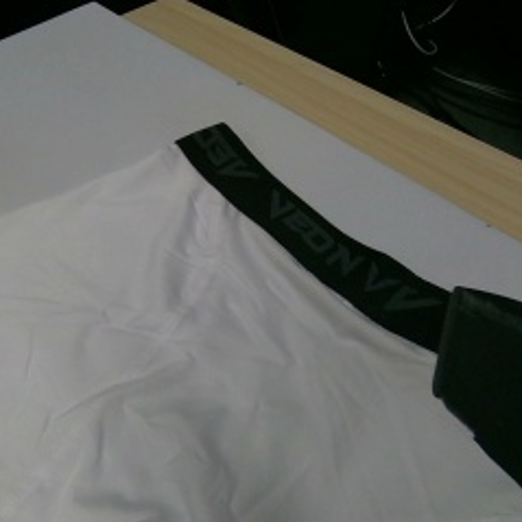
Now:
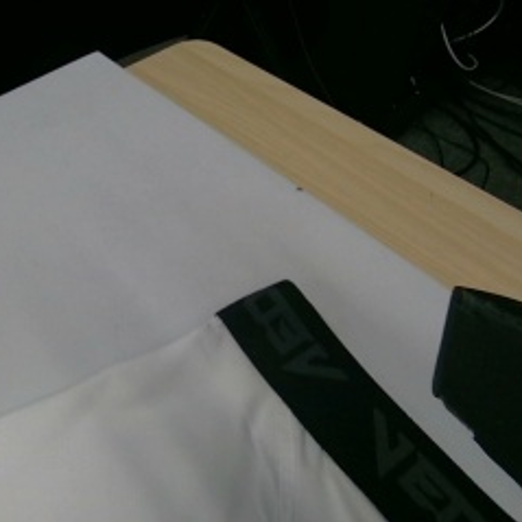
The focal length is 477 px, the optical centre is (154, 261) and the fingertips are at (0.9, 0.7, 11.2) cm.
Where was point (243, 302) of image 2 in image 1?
[193, 136]
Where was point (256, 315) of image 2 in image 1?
[201, 143]
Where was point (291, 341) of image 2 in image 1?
[223, 158]
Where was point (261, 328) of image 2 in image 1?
[203, 151]
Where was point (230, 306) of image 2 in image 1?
[183, 139]
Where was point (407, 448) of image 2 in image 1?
[290, 207]
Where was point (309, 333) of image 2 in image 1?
[235, 153]
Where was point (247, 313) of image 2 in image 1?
[196, 142]
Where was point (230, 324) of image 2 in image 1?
[183, 147]
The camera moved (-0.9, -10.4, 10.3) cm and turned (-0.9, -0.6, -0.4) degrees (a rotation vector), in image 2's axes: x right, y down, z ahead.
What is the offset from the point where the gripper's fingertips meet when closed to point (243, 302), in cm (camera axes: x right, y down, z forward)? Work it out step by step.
Same point in image 1: (193, 136)
Lens distortion: small
Without the rotation = (193, 136) rotated by (0.9, 0.6, 0.4) degrees = (199, 128)
Shift in y = 128 - 302 = -174 px
Pixels from centre = 128 - 261 = -133 px
Depth = (focal length × move down - pixels from centre × move ahead) / shift = (477 × (-10.4) - (-133) × 10.3) / (-174) = (-4960.8 - (-1369.9)) / (-174) = -3590.9 / (-174) = 20.6 cm
Right of the camera = (x - centre x) × depth / focal length = (243 - 154) × 20.6 / 477 = 3.8 cm
Down from the camera = (y - centre y) × depth / focal length = (302 - 261) × 20.6 / 477 = 1.8 cm
From the fingertips = (right, down, depth) - fingertips = (3.8, 1.8, 20.6) - (0.9, 0.7, 11.2) = (2.9, 1.1, 9.4) cm
Would the fingertips close on that exact spot? no
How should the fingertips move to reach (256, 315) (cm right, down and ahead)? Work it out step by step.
Same point in image 1: (201, 143)
Lens distortion: small
Without the rotation = (201, 143) rotated by (0.9, 0.6, 0.4) degrees = (207, 135)
Shift in y = 135 - 315 = -180 px
Pixels from centre = 135 - 261 = -126 px
Depth = (focal length × move down - pixels from centre × move ahead) / shift = (477 × (-10.4) - (-126) × 10.3) / (-180) = (-4960.8 - (-1297.8)) / (-180) = -3663 / (-180) = 20.4 cm
Right of the camera = (x - centre x) × depth / focal length = (256 - 154) × 20.4 / 477 = 4.4 cm
Down from the camera = (y - centre y) × depth / focal length = (315 - 261) × 20.4 / 477 = 2.3 cm
From the fingertips = (right, down, depth) - fingertips = (4.4, 2.3, 20.4) - (0.9, 0.7, 11.2) = (3.5, 1.6, 9.2) cm
Would the fingertips close on that exact spot? no
